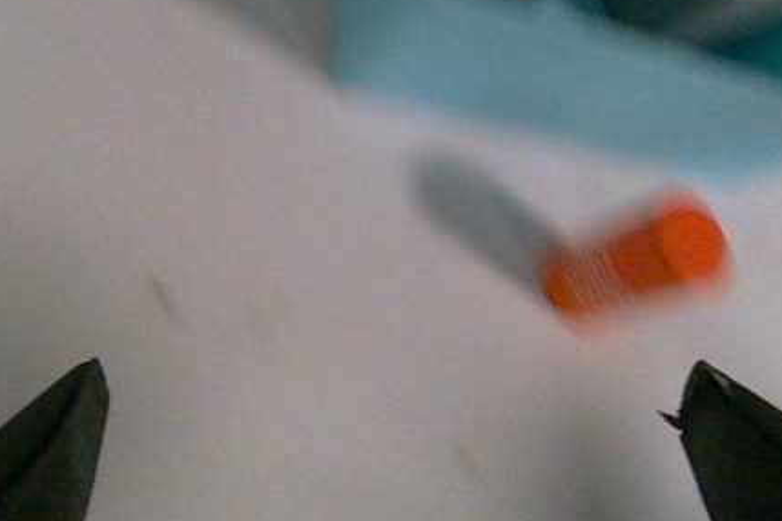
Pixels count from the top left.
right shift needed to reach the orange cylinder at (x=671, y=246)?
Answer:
yep
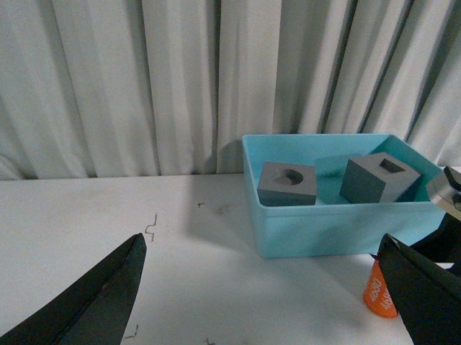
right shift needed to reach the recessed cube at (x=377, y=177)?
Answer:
yep
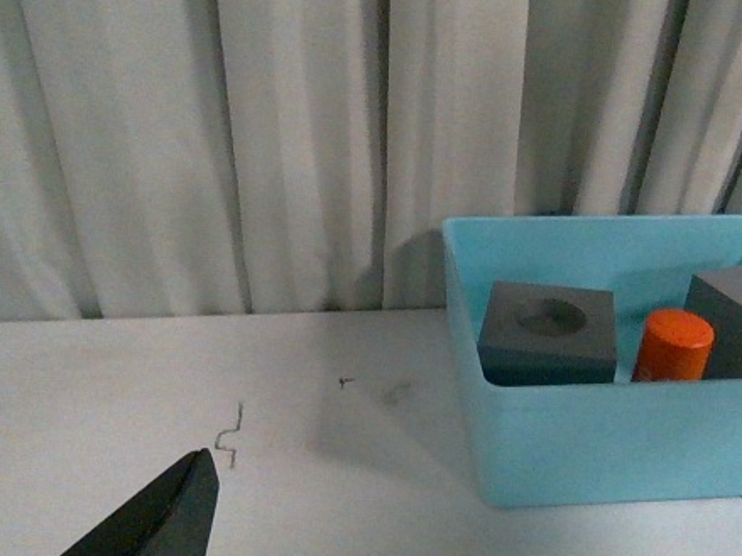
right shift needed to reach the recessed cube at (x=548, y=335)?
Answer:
yep
